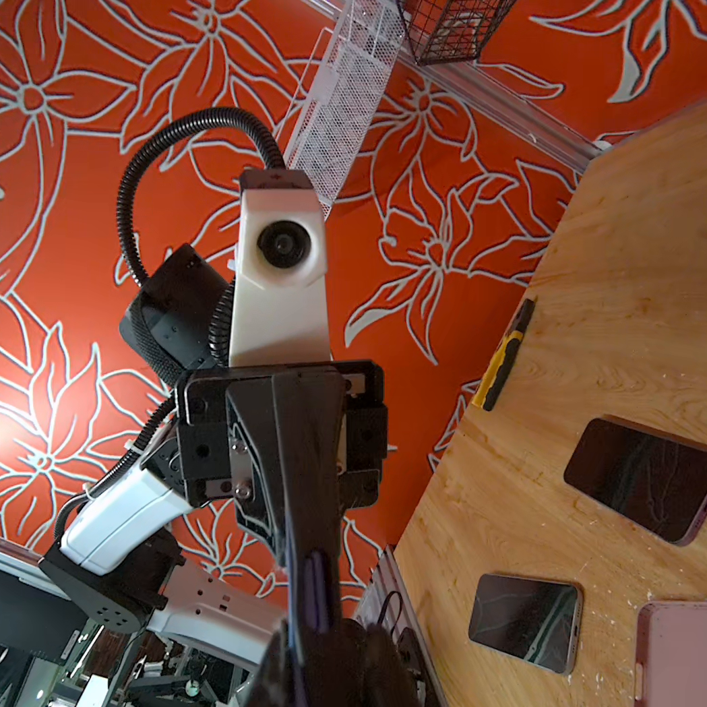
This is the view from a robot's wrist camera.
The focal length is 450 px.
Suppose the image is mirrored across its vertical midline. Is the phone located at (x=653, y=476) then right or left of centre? left
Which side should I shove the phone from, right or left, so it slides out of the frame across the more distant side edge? right
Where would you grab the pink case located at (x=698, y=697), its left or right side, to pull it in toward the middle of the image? left
